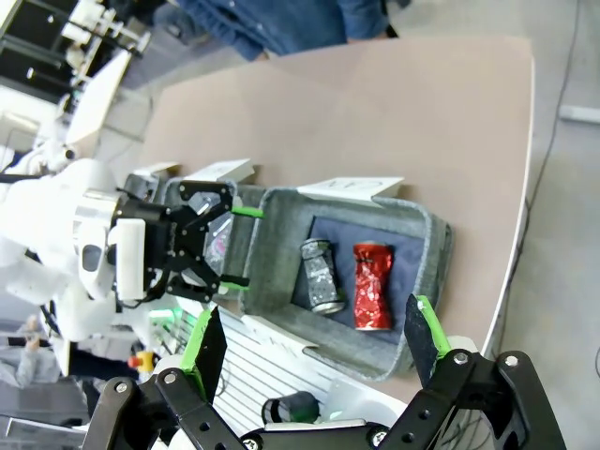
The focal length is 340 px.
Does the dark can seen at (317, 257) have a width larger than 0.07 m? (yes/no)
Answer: no
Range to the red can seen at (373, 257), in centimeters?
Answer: The red can seen at (373, 257) sits about 48.3 cm away.
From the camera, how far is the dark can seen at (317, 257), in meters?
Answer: Depth: 0.547 m.
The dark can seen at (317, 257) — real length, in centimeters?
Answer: 12.3 cm end to end.
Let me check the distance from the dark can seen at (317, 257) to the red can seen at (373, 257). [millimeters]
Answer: That's roughly 102 mm.
